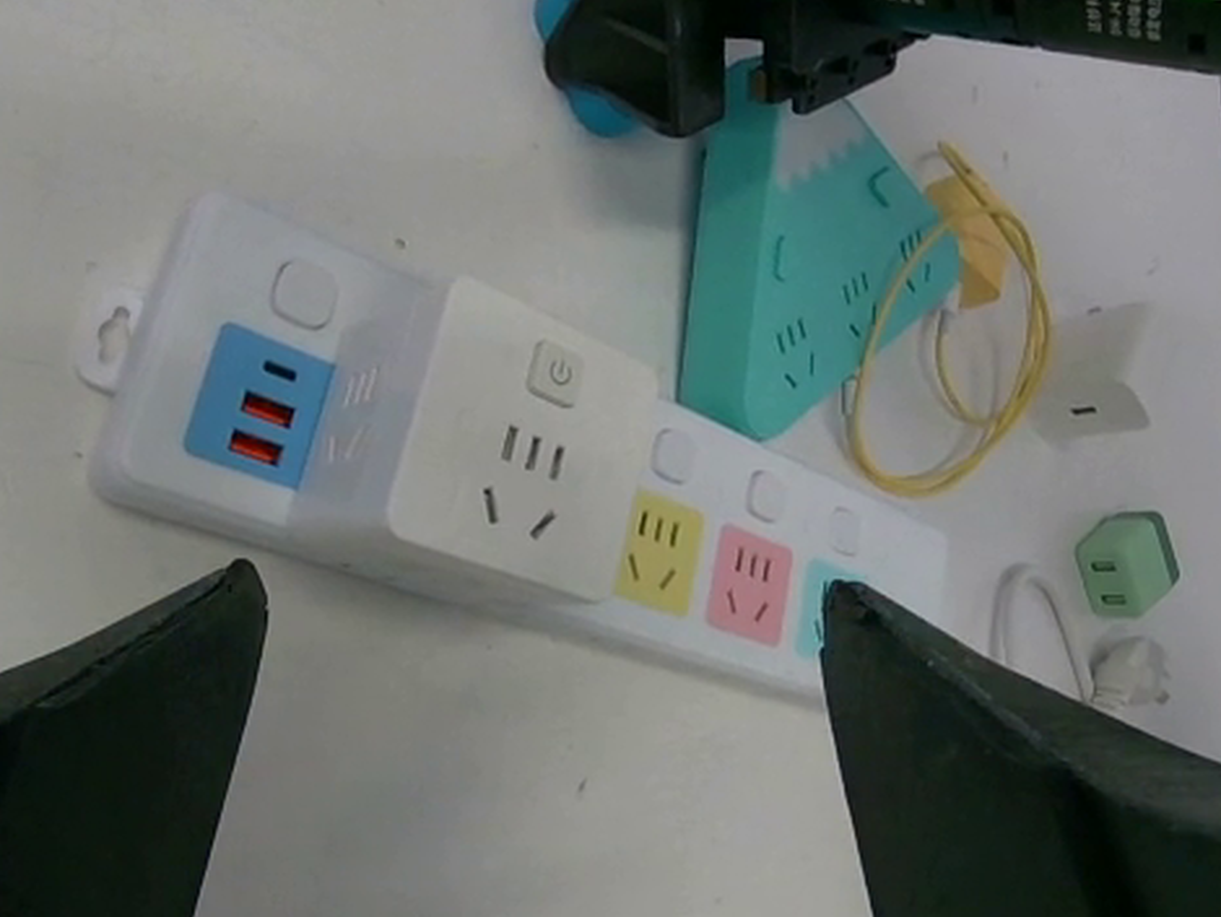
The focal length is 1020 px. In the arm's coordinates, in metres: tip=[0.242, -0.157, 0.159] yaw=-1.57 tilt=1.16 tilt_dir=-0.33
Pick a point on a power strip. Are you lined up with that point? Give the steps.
Power strip: pixel (533, 484)
Going straight down, the gripper lands at: (225, 617)
Offset right in the image ~ 0.036 m
Offset up in the image ~ 0.028 m
Image right, in the arm's axes = (cos(yaw), sin(yaw)) = (cos(-1.57), sin(-1.57)) = (0.001, -1.000)
Image up, in the arm's axes = (-sin(yaw), cos(yaw)) = (1.000, 0.001)
Move = offset right * image right + offset up * image up = 0.036 * (0.001, -1.000) + 0.028 * (1.000, 0.001) = (0.028, -0.036) m
Target = tip + move = (0.242, -0.157) + (0.028, -0.036) = (0.270, -0.193) m
Distance to move = sqrt(0.028**2 + (-0.036)**2) = 0.046 m
Lined up (within 0.02 m)? 0.046 >= 0.02, so no
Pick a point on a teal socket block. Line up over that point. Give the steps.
Teal socket block: pixel (806, 276)
Going straight down, the gripper lands at: (225, 617)
Offset right in the image ~ 0.177 m
Offset up in the image ~ 0.122 m
Image right, in the arm's axes = (cos(yaw), sin(yaw)) = (cos(-1.57), sin(-1.57)) = (0.001, -1.000)
Image up, in the arm's axes = (-sin(yaw), cos(yaw)) = (1.000, 0.001)
Move = offset right * image right + offset up * image up = 0.177 * (0.001, -1.000) + 0.122 * (1.000, 0.001) = (0.122, -0.177) m
Target = tip + move = (0.242, -0.157) + (0.122, -0.177) = (0.364, -0.334) m
Distance to move = sqrt(0.122**2 + (-0.177)**2) = 0.215 m
Lined up already (within 0.02 m)? 0.215 >= 0.02, so no
